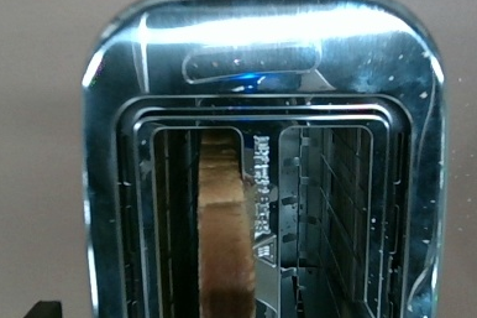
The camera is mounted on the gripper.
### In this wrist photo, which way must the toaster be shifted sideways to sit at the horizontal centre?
left

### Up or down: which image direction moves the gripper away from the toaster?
down

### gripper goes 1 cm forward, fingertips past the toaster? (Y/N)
N

